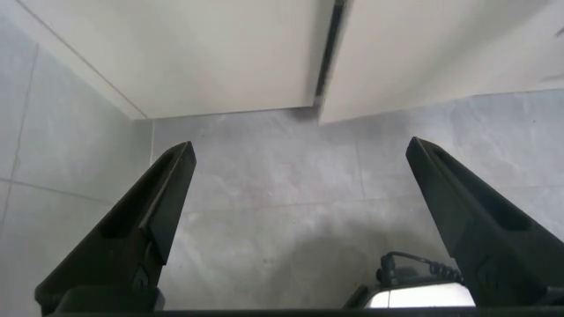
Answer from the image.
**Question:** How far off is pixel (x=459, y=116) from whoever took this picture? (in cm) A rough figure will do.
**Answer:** about 81 cm

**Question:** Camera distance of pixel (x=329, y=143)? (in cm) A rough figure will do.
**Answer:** about 77 cm

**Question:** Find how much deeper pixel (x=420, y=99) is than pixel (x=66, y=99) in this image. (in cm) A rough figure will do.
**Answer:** about 24 cm

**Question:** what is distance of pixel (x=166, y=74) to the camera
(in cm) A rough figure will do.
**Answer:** about 49 cm

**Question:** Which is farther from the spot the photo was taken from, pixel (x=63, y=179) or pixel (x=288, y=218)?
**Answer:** pixel (x=288, y=218)

